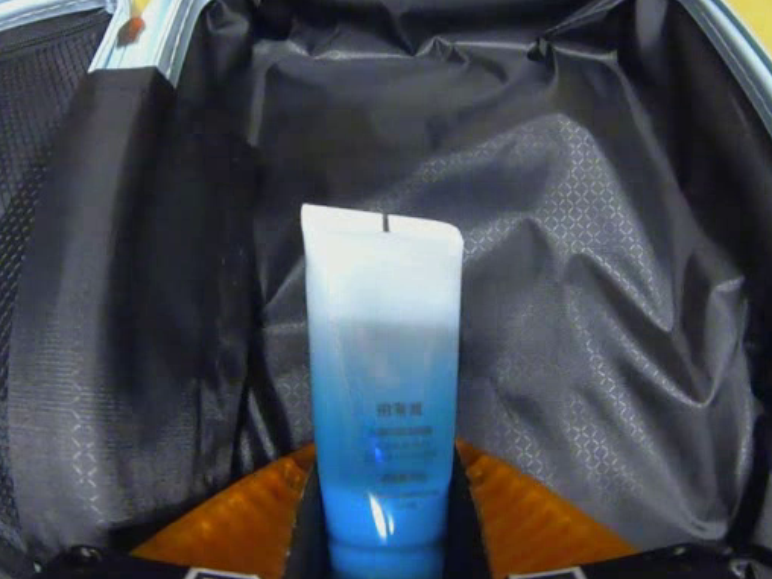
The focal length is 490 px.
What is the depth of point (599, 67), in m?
0.204
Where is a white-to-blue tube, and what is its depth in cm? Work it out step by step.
Position in the image: (382, 411)
Endpoints: (313, 411), (456, 411)
Apparent span = 456 - 313 = 143 px
Physical span ≈ 3.2 cm
Depth = focal length * physical span / apparent span = 490 * 3.2 / 143 = 11.0 cm
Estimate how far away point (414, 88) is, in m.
0.193
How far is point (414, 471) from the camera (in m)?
0.101
